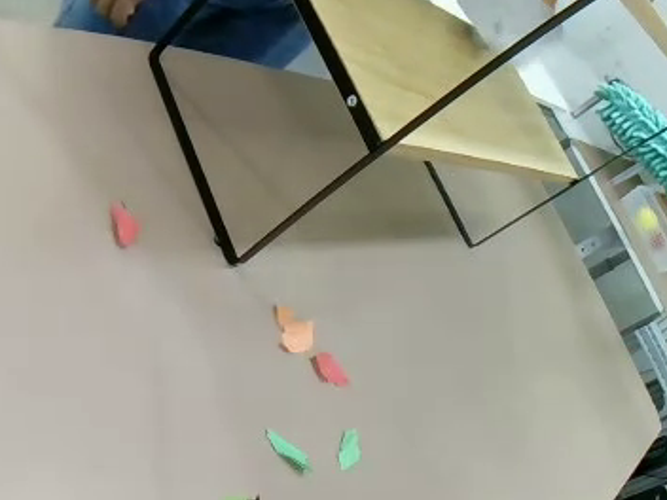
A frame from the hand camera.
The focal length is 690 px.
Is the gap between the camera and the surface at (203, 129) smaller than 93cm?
yes
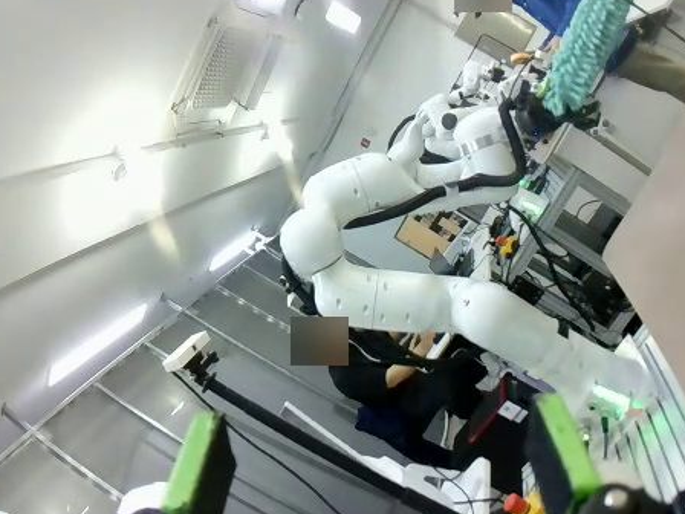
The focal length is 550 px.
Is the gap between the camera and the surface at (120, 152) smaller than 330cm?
yes
